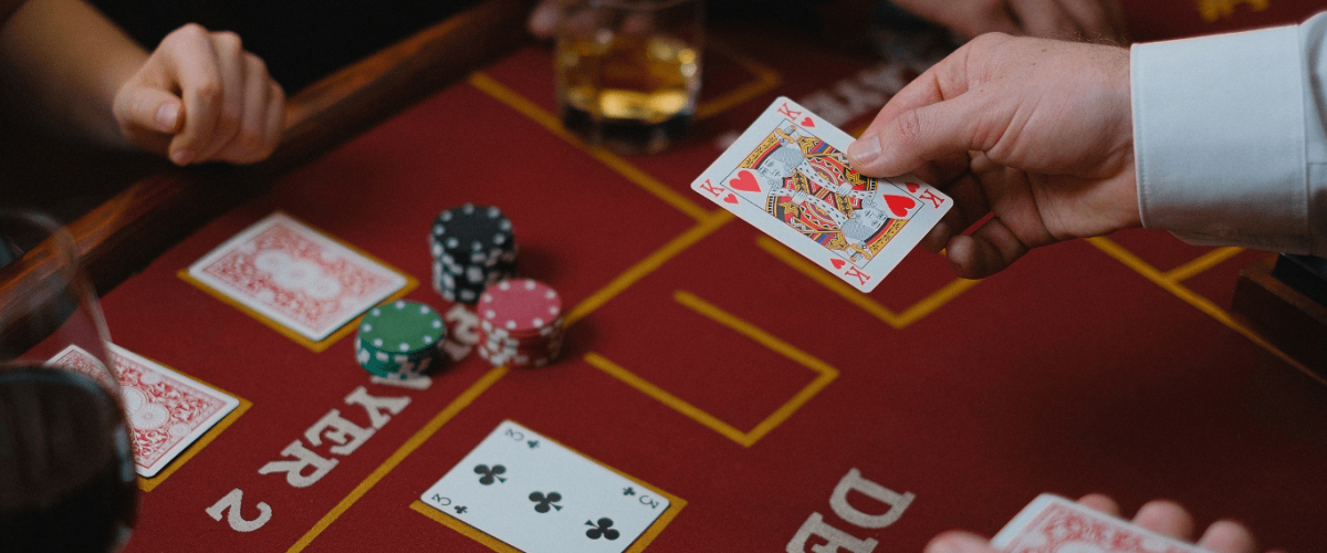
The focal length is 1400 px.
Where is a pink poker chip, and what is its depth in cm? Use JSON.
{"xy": [520, 305], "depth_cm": 61.5}
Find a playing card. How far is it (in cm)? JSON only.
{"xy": [822, 197], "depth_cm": 61.8}
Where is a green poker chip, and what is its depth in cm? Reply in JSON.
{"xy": [400, 331], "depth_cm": 59.9}
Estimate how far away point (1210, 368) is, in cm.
64.1
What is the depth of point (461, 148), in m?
0.75
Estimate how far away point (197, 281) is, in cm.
64.2
